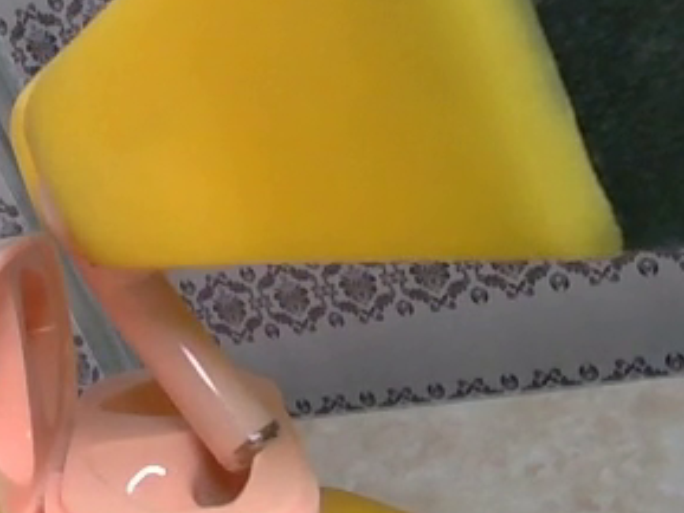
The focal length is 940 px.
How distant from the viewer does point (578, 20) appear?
0.055 meters

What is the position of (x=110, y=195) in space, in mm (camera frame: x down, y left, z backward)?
(-5, 17, -67)

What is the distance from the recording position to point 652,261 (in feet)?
2.258

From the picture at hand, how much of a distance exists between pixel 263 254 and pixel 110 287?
1.8 centimetres

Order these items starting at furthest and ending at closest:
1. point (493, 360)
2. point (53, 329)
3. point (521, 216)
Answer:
point (493, 360)
point (53, 329)
point (521, 216)

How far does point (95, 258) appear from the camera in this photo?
0.071 m

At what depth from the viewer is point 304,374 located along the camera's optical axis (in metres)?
0.816

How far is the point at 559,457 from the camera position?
614mm

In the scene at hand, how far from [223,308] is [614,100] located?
76.2 cm

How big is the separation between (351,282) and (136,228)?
27.30 inches

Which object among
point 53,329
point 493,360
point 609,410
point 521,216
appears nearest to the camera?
point 521,216

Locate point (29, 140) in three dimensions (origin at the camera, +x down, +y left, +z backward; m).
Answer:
(-0.009, 0.024, -0.069)

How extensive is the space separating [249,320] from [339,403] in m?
0.105

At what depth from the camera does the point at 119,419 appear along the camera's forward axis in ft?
0.259

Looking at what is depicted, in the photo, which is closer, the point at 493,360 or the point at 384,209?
the point at 384,209

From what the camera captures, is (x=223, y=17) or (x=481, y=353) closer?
(x=223, y=17)

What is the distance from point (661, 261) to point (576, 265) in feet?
0.181

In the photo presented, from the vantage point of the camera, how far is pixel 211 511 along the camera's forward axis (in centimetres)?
6.4

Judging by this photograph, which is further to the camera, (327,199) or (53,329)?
(53,329)

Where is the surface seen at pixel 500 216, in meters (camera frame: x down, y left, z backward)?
(-0.002, -0.009, -0.058)

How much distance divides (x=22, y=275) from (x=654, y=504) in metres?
0.528

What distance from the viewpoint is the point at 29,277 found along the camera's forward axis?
83 mm

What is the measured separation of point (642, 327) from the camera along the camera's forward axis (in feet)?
2.344
